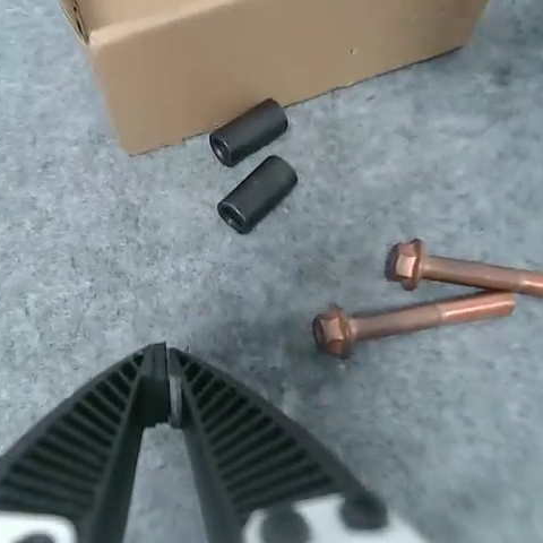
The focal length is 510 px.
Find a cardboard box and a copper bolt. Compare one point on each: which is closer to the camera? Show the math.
Cardboard box: at (181, 65), depth ≈ 21.7 cm
Copper bolt: at (337, 330), depth ≈ 18.5 cm
Compare the depths: 18.5 < 21.7
Answer: copper bolt
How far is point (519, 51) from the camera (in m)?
0.262
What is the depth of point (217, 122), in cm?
25.3
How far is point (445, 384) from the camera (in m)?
0.189
